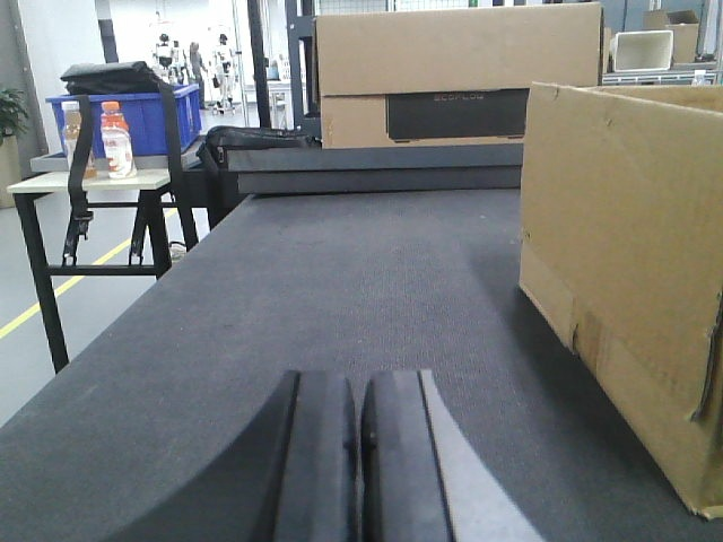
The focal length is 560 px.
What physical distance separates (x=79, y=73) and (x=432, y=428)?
160.6cm

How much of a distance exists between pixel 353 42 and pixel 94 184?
0.77m

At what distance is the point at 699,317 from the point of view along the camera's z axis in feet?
0.89

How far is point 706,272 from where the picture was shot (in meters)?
0.26

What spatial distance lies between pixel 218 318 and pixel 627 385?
363 millimetres

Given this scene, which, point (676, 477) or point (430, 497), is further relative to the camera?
point (676, 477)

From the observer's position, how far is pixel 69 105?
4.602 ft

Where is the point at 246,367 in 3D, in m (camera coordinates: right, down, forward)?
(-0.083, 0.100, 0.458)

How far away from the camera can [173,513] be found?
0.227 ft

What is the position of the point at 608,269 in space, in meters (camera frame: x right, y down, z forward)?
(0.171, 0.015, 0.369)

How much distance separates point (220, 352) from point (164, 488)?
16.1 centimetres

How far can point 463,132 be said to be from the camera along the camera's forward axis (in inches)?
38.54

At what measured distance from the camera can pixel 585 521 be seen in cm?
29.3

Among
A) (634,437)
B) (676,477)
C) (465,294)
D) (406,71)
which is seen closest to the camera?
(676,477)

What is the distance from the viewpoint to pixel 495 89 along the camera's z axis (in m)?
0.96

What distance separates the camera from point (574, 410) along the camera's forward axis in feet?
1.25

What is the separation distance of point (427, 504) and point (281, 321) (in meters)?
0.47

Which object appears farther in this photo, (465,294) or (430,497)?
(465,294)

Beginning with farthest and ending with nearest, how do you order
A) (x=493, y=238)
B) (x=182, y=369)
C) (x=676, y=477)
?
(x=493, y=238) → (x=182, y=369) → (x=676, y=477)

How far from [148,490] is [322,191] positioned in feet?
2.40

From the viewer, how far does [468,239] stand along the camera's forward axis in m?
0.73

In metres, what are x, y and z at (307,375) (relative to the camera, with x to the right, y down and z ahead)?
(-0.007, 0.024, 0.102)
